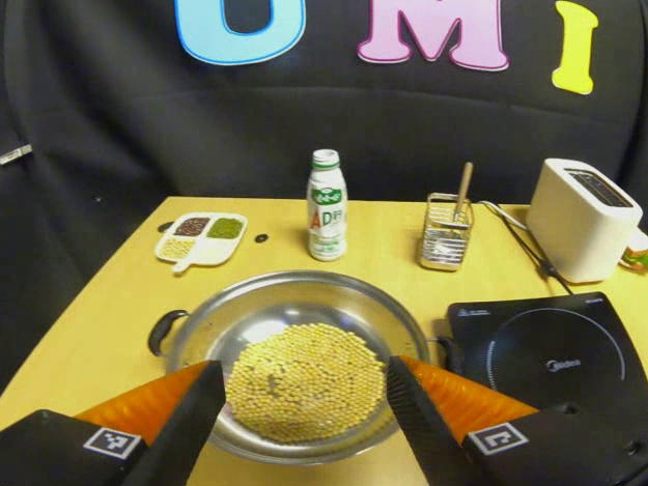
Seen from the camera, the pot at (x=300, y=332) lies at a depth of 16.7in.
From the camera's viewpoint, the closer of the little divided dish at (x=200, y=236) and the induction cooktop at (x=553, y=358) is the induction cooktop.
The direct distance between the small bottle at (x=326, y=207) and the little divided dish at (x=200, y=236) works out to 10.1in.
